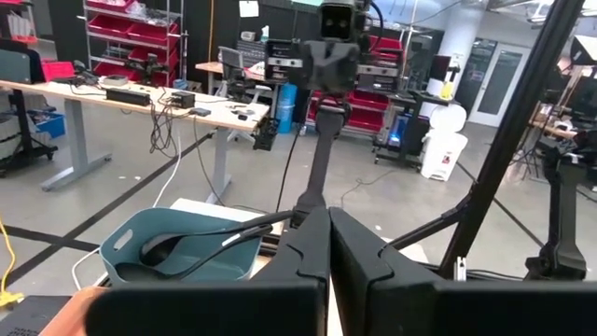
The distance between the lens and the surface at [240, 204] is 2.6 m.
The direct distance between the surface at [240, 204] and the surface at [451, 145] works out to 2.7 m.
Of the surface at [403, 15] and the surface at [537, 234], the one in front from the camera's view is the surface at [537, 234].
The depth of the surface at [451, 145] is 3.7 m.
